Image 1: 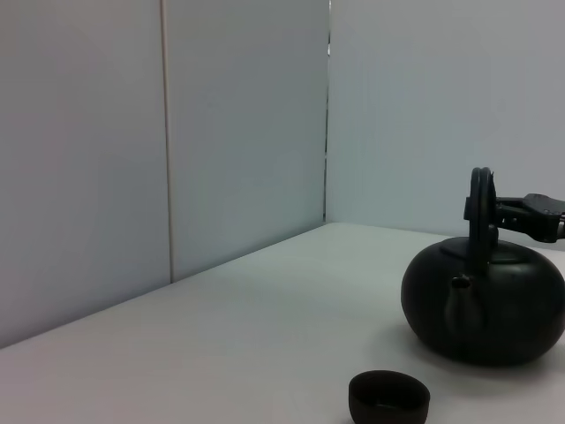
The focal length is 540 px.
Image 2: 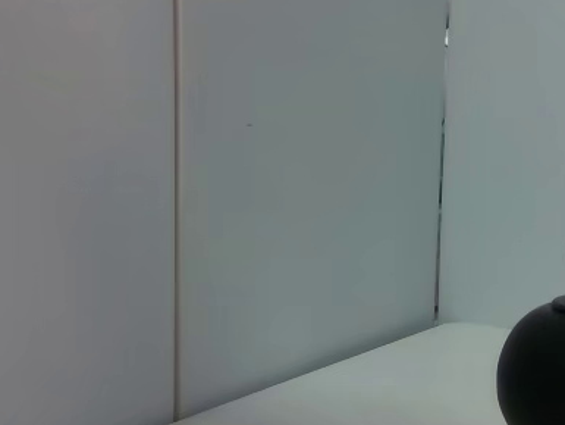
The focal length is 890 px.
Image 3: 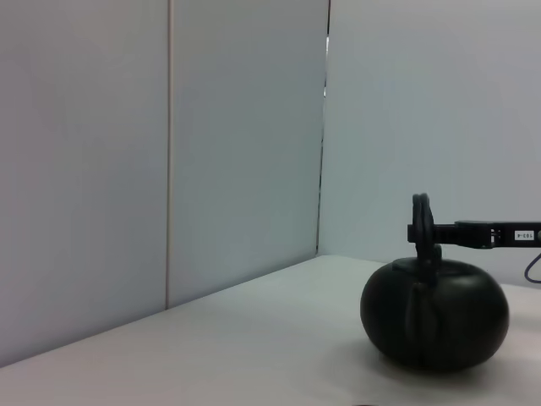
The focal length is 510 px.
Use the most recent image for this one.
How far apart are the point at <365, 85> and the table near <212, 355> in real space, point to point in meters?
0.585
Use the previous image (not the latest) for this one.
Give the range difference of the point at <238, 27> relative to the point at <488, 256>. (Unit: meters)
-0.272
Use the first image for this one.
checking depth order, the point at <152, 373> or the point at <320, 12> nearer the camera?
point at <152, 373>
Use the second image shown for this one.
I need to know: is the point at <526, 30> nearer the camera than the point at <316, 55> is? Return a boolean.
false
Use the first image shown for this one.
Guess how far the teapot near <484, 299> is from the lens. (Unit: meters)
0.404
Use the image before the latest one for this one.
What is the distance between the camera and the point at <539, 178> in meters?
0.896
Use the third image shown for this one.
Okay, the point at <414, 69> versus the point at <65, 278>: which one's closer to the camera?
point at <65, 278>
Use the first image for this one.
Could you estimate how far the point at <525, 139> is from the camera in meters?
0.801
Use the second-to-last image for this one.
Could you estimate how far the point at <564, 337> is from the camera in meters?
0.414
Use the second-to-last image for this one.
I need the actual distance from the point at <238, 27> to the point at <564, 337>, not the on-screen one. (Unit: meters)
0.358
